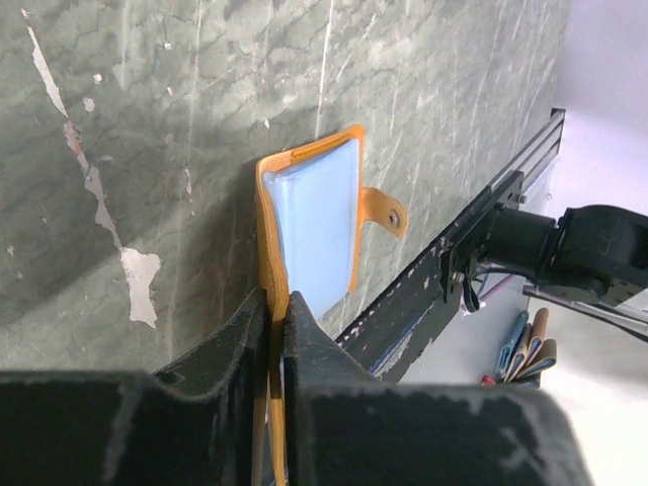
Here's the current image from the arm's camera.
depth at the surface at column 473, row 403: 3.4 cm
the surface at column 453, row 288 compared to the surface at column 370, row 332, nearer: The surface at column 370, row 332
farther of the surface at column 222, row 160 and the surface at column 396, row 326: The surface at column 396, row 326
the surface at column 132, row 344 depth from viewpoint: 17.4 cm
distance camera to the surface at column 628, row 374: 100.6 cm
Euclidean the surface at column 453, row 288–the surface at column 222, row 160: 33.2 cm
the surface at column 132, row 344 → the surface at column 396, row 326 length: 25.5 cm
